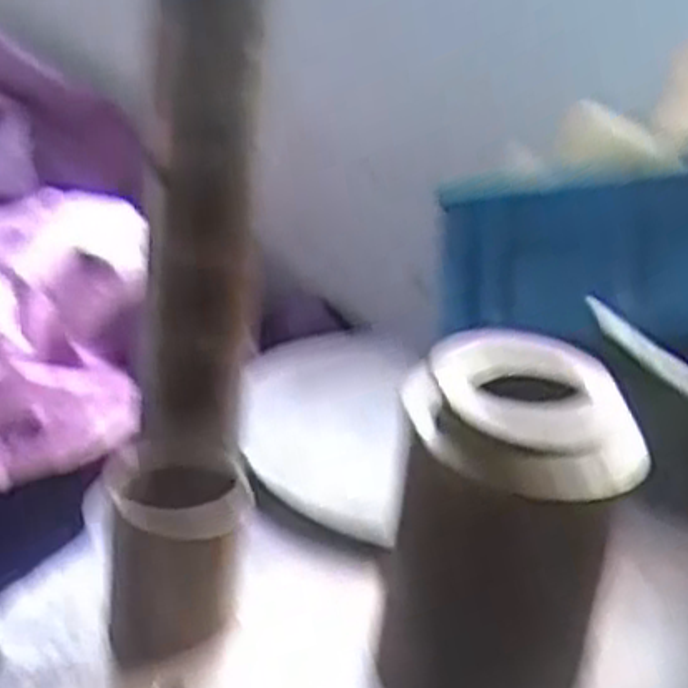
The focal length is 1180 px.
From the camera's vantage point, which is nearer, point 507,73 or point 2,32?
point 2,32

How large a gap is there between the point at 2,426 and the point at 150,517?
0.379 metres

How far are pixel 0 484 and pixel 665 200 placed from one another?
20.84 inches

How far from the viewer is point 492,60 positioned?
1.278 meters

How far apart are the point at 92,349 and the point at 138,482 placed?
356mm

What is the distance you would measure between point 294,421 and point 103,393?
0.159 metres

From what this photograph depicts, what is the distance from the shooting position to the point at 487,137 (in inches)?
55.91

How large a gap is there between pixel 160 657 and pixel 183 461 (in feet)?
0.328

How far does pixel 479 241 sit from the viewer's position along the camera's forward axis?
34.44 inches

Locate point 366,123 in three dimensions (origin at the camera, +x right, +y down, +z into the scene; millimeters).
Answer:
(25, -242, 1297)

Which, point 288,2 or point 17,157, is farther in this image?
point 17,157

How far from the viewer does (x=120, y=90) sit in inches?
46.76

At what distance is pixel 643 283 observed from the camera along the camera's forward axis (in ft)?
2.693

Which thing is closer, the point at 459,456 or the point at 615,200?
the point at 459,456

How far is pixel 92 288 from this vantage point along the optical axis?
0.938m

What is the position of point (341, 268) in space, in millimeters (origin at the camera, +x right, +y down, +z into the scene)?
(-3, -95, 1495)

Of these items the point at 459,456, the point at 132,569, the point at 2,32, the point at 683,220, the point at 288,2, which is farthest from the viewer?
the point at 2,32

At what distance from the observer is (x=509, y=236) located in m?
0.850

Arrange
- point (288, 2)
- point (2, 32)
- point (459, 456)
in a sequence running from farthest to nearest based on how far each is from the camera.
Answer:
point (2, 32) → point (288, 2) → point (459, 456)

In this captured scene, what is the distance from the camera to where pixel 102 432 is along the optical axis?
93.6 cm

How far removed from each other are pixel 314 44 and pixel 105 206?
259 millimetres

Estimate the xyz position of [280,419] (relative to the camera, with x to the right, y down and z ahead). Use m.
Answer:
(-0.047, 0.055, 0.871)

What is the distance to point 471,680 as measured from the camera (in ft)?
2.019
